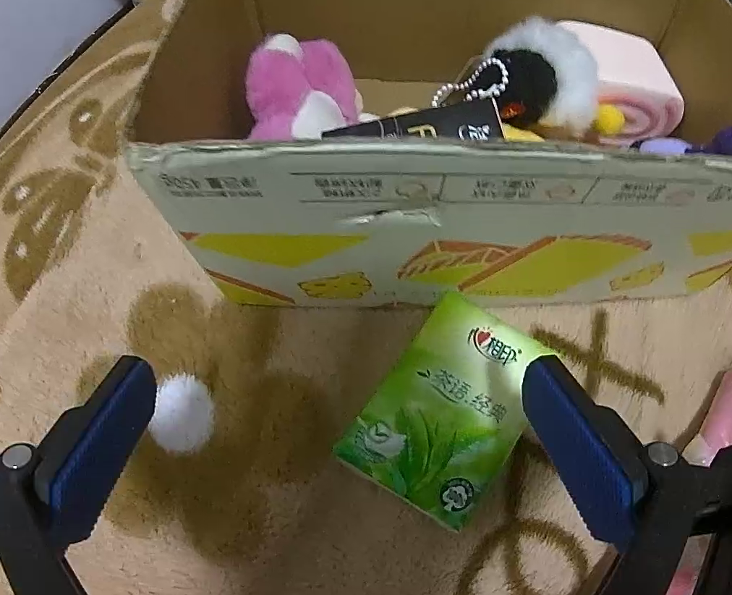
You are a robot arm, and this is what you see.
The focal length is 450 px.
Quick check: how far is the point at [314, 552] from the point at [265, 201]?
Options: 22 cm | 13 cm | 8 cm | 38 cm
13 cm
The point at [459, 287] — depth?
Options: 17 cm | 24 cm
17 cm
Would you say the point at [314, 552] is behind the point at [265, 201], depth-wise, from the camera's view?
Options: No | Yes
Yes
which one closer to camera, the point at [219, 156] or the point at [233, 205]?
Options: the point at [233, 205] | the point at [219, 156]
the point at [219, 156]
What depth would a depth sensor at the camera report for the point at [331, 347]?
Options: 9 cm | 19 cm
19 cm
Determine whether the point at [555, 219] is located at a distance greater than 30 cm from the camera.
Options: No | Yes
No
